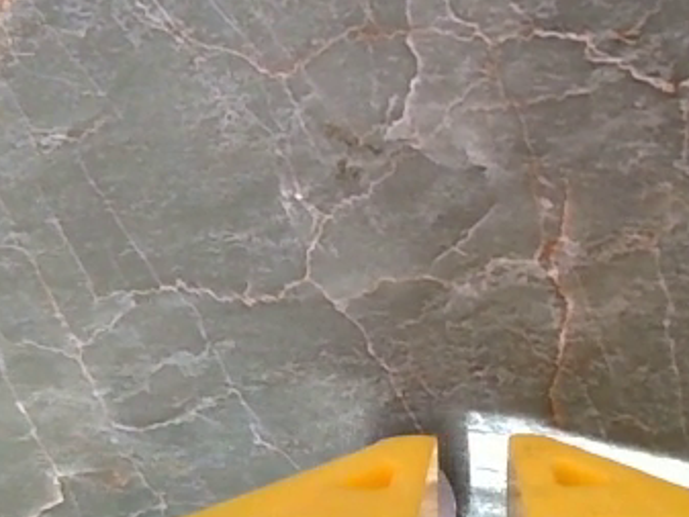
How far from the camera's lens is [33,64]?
113mm

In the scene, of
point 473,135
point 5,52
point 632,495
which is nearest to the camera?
point 632,495

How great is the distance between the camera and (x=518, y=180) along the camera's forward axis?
0.306 ft

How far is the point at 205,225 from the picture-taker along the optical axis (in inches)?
4.39

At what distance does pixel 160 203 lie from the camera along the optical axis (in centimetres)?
11.3

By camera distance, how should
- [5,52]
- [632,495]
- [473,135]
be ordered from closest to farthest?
[632,495], [473,135], [5,52]

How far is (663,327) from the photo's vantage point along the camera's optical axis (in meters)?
0.093

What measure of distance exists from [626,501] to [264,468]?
0.062 m

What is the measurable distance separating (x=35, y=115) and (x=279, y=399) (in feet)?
0.169

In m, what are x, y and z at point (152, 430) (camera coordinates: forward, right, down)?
(0.126, -0.028, 0.025)

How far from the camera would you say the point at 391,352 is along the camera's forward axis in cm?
10.7

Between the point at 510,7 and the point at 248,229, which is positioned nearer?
the point at 510,7

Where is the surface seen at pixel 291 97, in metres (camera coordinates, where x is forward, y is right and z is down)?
(0.101, -0.007, -0.020)

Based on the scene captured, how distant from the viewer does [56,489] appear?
138 millimetres

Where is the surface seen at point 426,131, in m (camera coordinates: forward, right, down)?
(0.096, 0.010, -0.015)

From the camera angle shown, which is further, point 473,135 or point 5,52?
point 5,52

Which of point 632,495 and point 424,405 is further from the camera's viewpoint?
point 424,405

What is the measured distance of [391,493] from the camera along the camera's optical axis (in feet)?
0.255

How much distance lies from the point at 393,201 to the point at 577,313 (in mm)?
27

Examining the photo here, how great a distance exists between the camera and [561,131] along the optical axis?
9.0 centimetres

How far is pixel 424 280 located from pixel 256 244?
23 mm

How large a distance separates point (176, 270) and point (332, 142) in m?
0.030

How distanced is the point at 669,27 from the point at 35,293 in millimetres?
96
